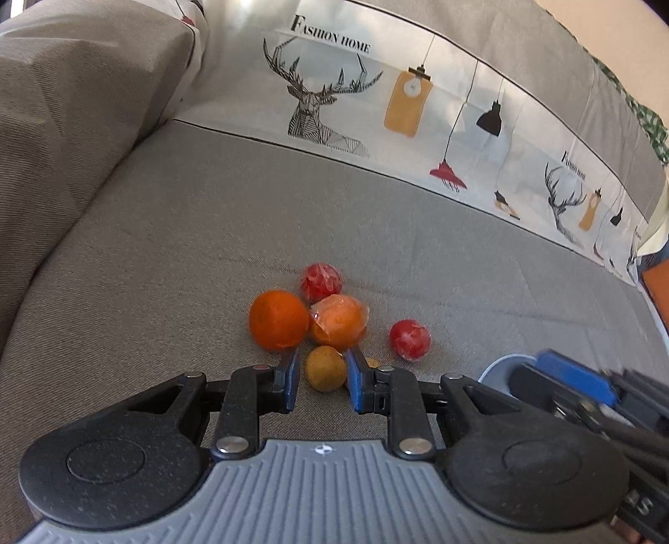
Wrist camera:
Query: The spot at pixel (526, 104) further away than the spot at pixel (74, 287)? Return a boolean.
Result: true
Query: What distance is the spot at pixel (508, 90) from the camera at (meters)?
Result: 0.427 m
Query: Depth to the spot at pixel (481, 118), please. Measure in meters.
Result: 0.460 m
